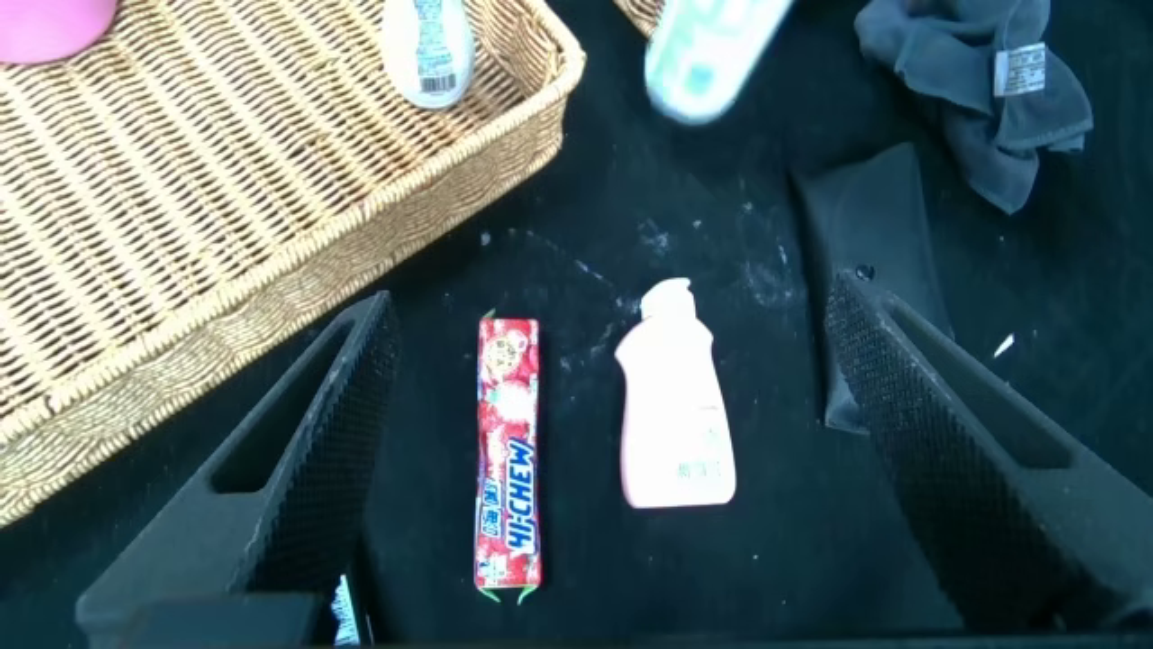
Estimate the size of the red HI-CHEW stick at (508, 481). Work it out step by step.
Real size ≈ 12.4 cm
Edge pixels: (508, 319), (508, 586)
Size in the image = 586 - 319 = 267 px
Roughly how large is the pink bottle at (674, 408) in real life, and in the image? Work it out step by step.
Real size ≈ 11.5 cm
Edge pixels: (668, 280), (680, 505)
Size in the image = √((680 - 668)² + (505 - 280)²) = 225 px
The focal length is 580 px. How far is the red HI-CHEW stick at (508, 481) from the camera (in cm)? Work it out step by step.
Distance = focal length · real size / size in the image = 580 · 12.4 / 267 = 26.9 cm
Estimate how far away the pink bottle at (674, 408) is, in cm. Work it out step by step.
Distance = focal length · real size / size in the image = 580 · 11.5 / 225 = 29.6 cm
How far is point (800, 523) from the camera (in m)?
0.301
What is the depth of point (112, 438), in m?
0.256
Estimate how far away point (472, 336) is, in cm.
30.6
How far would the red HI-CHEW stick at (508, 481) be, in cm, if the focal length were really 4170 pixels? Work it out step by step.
Distance = focal length · real size / size in the image = 4170 · 12.4 / 267 = 193.7 cm
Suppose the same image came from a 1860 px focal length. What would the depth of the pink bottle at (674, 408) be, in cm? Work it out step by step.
Distance = focal length · real size / size in the image = 1860 · 11.5 / 225 = 95.1 cm
